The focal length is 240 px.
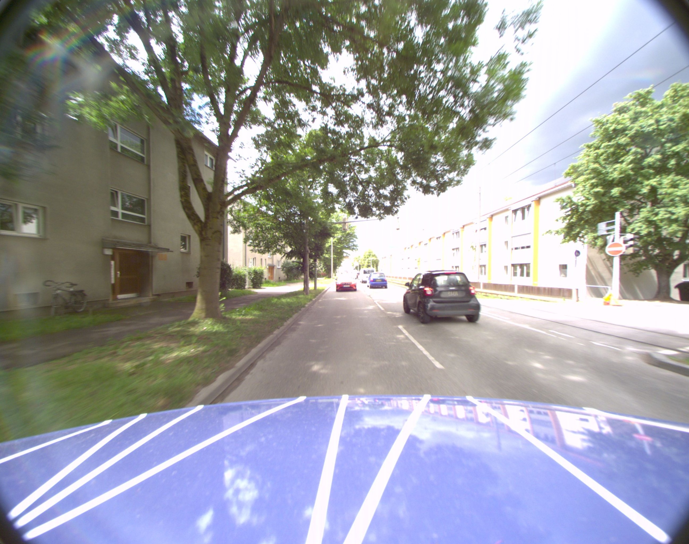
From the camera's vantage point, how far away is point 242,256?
1013 inches

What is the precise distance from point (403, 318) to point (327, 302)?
564cm

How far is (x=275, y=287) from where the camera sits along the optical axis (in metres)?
25.9

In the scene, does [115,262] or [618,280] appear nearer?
[115,262]

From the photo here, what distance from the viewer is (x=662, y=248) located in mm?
14079

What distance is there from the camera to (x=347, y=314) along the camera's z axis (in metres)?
9.48

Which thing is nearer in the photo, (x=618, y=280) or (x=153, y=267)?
(x=153, y=267)

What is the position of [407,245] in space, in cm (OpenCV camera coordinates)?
(1760, -848, 6932)

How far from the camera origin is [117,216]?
450 inches

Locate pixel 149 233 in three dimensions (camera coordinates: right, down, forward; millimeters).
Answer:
(-9027, -1907, 11134)

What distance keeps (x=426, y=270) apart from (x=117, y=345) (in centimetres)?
4865

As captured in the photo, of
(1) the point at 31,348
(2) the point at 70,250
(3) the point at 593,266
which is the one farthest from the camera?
(3) the point at 593,266

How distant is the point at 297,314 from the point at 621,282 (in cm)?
2241

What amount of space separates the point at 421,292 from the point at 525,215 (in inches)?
942

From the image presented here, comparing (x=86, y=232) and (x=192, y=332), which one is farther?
(x=86, y=232)

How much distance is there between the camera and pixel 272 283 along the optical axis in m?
28.1

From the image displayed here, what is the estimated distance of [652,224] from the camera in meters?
11.9

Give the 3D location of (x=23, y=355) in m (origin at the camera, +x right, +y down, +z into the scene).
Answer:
(-6.27, 1.57, 4.71)

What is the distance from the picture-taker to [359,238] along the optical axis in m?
54.7

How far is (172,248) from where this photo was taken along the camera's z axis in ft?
40.8

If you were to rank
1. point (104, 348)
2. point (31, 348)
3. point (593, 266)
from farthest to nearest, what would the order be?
point (593, 266) > point (31, 348) > point (104, 348)

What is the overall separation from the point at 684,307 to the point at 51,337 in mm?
23654

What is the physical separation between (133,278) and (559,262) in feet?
90.4
